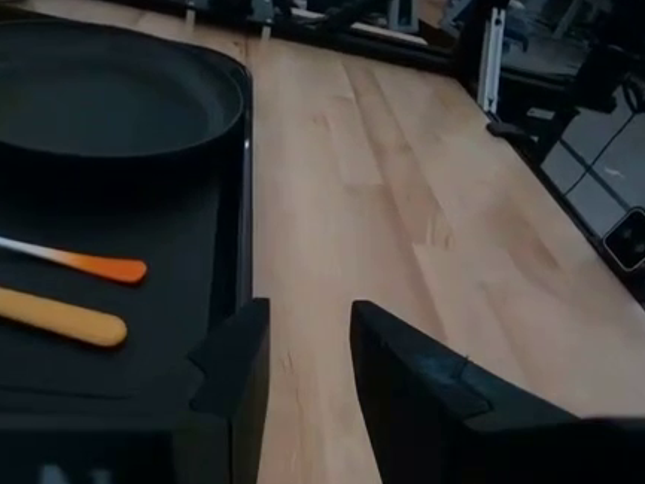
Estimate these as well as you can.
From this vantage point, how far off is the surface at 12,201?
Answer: 29.4 cm
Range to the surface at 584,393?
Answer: 32.3 cm
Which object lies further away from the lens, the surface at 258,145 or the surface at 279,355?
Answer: the surface at 258,145
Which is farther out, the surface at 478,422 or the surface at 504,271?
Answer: the surface at 504,271
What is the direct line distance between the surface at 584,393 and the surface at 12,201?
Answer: 38.9 cm
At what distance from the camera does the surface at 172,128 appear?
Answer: 40.8 cm
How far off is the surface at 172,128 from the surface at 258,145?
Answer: 8.2 cm
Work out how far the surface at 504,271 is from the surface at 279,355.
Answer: 22.1 cm
